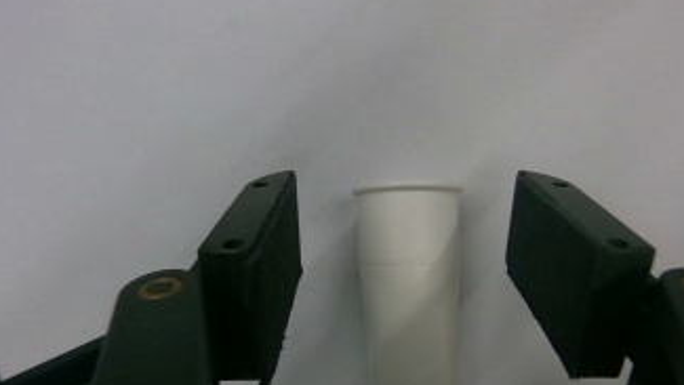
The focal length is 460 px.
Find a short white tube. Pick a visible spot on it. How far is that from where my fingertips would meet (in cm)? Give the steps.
Where the fingertips would meet: at (415, 235), depth ≈ 11.2 cm
Short white tube: at (407, 209), depth ≈ 10.2 cm
Ahead = object depth - fingertip depth = 10.2 - 11.2 = -1.0 cm
Right of the fingertips ≈ -0.3 cm
Down from the fingertips ≈ -0.6 cm
Straight-line distance = √(ahead² + right² + down²) = √((-1.0)² + (-0.3)² + (-0.6)²) = 1.2 cm
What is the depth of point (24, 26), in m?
0.141
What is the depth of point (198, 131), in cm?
13.4
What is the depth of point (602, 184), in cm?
12.3
